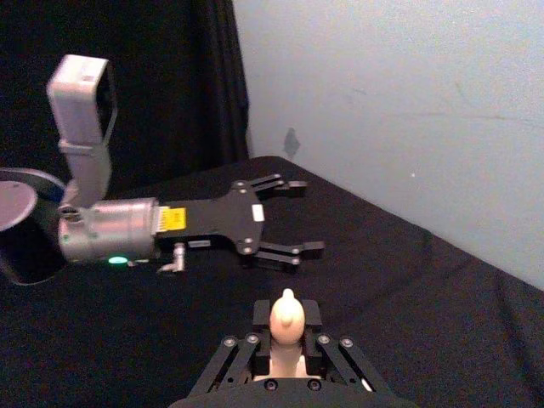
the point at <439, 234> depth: 0.480 m
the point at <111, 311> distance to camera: 0.396 m
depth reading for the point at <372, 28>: 0.476 m
